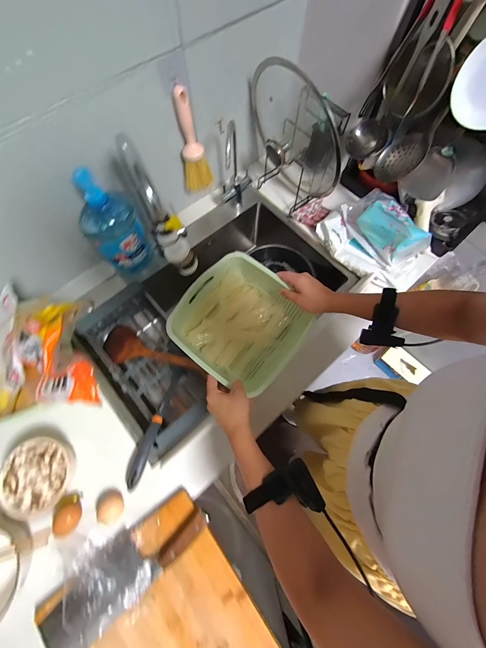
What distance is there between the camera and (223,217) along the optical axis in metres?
0.88

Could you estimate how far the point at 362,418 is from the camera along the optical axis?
442 mm

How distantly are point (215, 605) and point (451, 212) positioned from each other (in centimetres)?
101.0

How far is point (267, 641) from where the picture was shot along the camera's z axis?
1.478 feet

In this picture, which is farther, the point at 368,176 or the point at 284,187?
the point at 284,187

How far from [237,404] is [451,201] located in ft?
2.46

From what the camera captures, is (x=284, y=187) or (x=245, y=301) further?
(x=284, y=187)

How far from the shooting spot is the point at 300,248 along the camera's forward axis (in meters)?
0.80

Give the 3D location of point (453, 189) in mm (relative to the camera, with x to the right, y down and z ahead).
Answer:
(526, -337, 675)

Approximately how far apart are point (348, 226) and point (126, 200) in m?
0.55

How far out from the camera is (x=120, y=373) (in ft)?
2.22

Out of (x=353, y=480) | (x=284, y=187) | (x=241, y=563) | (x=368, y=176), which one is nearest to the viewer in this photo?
(x=353, y=480)

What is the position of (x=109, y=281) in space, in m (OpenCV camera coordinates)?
(-0.348, -0.110, 0.704)

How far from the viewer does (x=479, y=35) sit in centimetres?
49.9

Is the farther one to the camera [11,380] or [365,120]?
[365,120]

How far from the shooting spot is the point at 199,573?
0.48 m

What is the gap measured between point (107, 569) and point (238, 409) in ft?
1.20

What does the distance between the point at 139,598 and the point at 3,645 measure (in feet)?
0.75

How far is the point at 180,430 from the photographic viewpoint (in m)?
0.60

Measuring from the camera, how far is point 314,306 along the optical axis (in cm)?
50.3

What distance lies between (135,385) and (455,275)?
97.6 cm

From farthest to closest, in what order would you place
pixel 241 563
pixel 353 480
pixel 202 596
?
pixel 241 563 > pixel 202 596 > pixel 353 480

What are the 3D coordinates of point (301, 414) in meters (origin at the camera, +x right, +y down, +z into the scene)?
(0.145, 0.224, 0.667)
